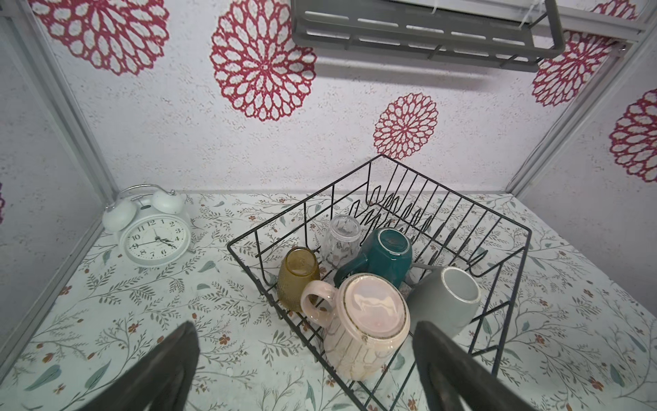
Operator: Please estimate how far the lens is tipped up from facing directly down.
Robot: approx. 50°
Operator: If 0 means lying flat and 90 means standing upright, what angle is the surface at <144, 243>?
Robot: approx. 86°
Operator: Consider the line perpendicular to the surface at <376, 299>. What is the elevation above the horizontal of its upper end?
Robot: approx. 86°
